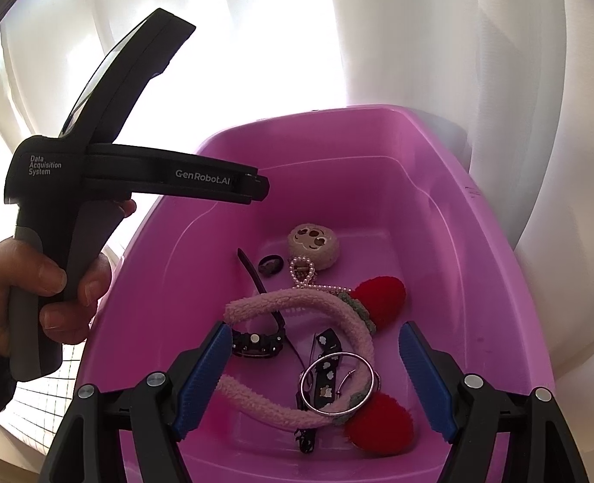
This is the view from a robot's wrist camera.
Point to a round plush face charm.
x=314, y=244
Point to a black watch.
x=256, y=341
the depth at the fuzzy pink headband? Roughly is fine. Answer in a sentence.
I'd estimate 11 inches.
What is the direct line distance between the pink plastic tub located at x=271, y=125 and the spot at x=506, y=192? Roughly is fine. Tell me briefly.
About 10 inches.
